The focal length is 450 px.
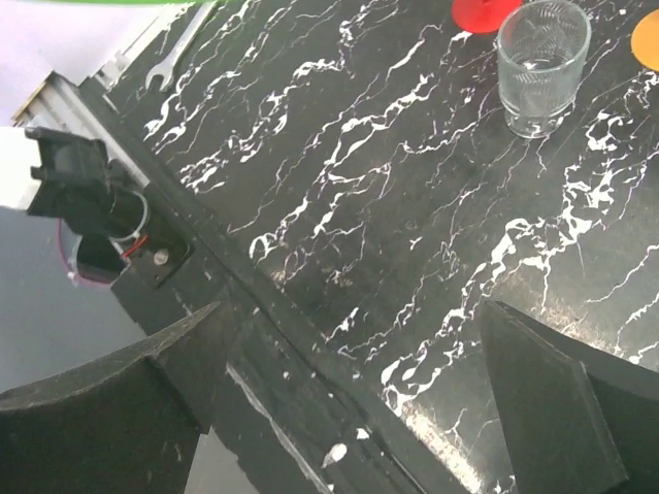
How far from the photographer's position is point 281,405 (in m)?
0.45

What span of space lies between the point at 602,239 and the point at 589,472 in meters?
0.36

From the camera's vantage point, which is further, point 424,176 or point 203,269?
point 203,269

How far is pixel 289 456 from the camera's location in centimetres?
43.1

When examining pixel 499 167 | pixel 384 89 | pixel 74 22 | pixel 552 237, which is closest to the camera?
pixel 552 237

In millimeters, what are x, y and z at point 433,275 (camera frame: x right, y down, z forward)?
(101, 28, 427)

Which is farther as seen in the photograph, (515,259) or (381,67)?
(381,67)

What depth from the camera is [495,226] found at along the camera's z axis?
41.8 centimetres

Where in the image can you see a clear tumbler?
[540, 67]

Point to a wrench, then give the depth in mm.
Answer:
[177, 55], 634 mm

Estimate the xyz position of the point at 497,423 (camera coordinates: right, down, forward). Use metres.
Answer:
(0.145, 0.152, 0.373)

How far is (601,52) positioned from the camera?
0.42m

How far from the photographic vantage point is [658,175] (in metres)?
0.38

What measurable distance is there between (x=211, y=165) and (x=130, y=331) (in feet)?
0.72

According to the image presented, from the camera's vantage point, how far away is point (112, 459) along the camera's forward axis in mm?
90

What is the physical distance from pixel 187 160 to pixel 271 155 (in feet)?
0.40

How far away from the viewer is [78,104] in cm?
69.2

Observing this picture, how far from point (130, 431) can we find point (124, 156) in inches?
23.67

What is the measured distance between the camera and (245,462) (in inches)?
17.53
